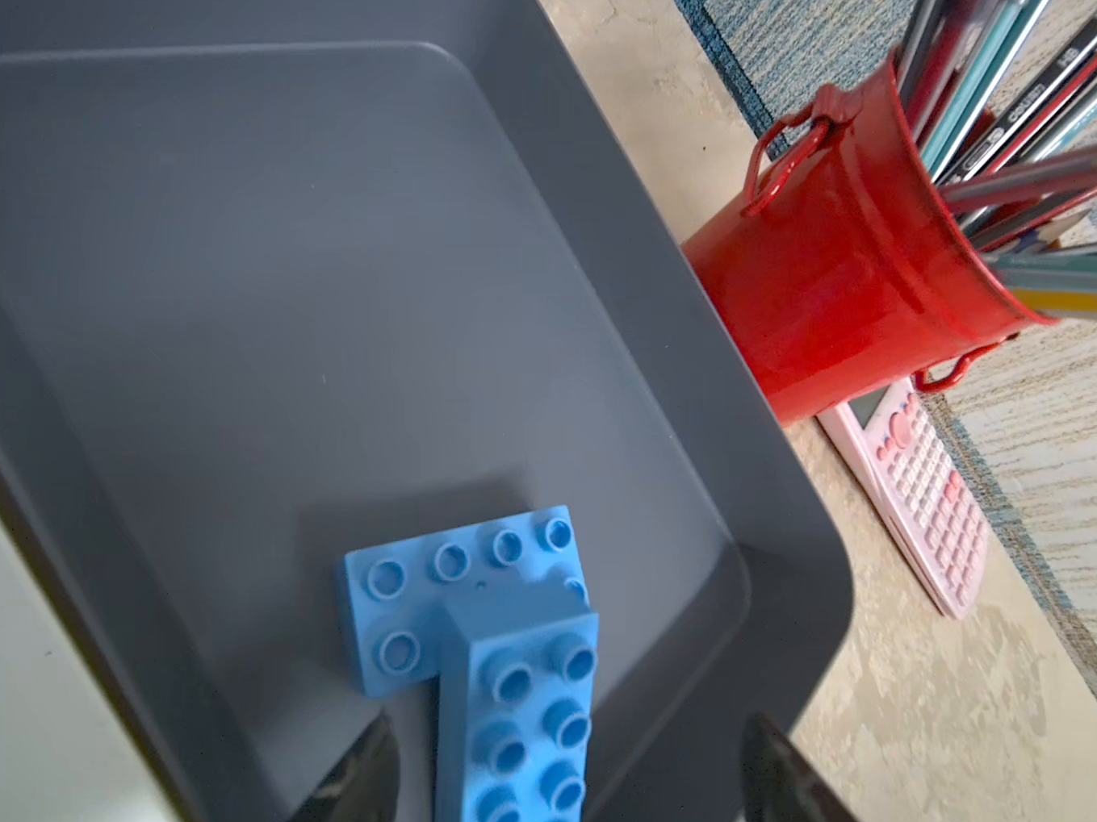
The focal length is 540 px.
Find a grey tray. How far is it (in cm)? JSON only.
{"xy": [246, 294], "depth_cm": 15.4}
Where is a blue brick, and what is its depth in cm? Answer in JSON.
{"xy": [521, 756], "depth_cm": 11.8}
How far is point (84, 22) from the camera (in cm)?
14.5
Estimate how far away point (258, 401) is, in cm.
14.7
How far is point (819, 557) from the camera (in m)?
0.201
